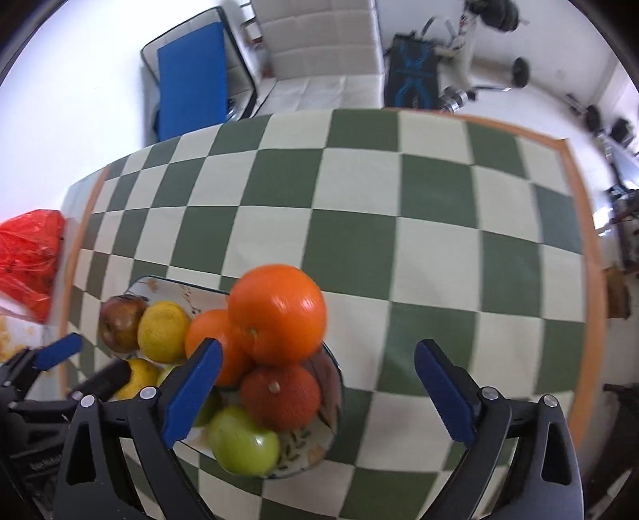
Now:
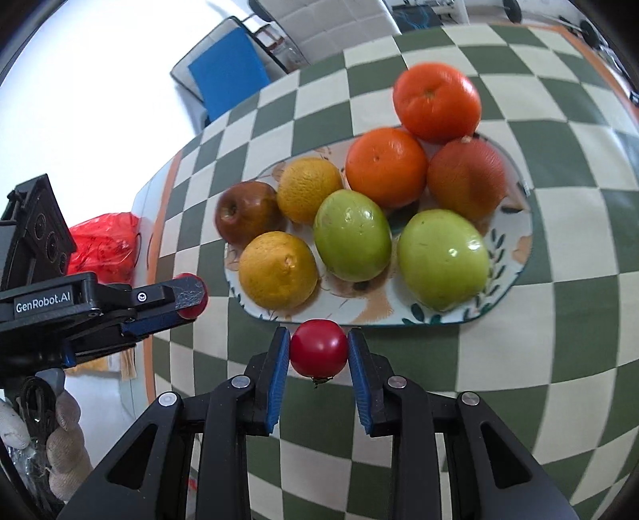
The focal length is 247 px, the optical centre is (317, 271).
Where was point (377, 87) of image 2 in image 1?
[271, 198]
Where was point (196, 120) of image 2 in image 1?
[148, 109]
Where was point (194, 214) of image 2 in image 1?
[100, 261]
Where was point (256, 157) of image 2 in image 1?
[149, 235]
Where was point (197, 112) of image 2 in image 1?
[153, 100]
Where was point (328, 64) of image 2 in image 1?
[247, 132]
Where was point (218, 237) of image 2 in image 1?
hidden
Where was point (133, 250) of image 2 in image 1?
[56, 258]
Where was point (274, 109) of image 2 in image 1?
[179, 174]
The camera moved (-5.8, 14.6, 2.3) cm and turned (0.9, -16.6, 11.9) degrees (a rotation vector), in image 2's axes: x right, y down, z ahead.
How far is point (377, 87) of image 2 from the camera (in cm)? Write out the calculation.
Same point in image 1: (271, 198)
Lens distortion: too large to triangulate
Estimated depth ~ 21.7 cm
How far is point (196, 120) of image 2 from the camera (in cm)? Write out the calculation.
Same point in image 1: (148, 109)
Lens distortion: too large to triangulate
Estimated depth ~ 84.2 cm
